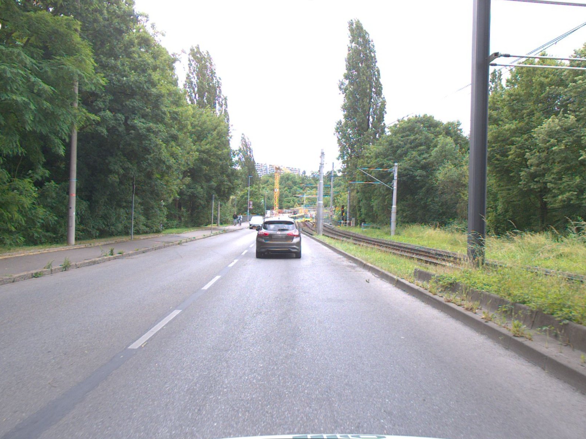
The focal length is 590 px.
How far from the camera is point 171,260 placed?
860 inches

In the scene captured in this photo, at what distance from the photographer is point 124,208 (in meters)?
34.2

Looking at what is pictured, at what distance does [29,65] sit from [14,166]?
1876 centimetres

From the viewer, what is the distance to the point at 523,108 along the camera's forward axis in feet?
131

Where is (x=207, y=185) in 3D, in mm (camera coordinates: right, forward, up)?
(-8240, 57587, 3157)

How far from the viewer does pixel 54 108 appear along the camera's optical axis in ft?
56.5

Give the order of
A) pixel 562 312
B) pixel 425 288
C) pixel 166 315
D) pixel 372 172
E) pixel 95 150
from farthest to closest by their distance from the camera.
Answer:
pixel 372 172, pixel 95 150, pixel 425 288, pixel 166 315, pixel 562 312

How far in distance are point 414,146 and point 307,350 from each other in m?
57.9

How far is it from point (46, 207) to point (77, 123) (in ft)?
33.1

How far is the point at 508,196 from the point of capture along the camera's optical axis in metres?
40.4

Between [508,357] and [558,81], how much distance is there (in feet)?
121

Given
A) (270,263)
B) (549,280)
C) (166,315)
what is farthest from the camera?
(270,263)

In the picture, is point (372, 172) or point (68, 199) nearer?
point (68, 199)

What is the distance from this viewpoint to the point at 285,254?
73.4 feet

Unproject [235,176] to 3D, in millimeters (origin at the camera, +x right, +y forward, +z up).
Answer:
(-5730, 59079, 4083)

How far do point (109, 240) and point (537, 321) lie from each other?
25.7 metres

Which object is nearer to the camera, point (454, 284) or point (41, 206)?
point (454, 284)

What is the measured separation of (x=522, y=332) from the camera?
23.8 ft

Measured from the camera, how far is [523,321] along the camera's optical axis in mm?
7533

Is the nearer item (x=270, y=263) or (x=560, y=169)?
(x=270, y=263)

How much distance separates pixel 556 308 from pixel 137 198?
1192 inches

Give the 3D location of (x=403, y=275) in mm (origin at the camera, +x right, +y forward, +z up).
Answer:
(2757, 14739, -1341)

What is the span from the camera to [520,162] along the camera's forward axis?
41.6 metres
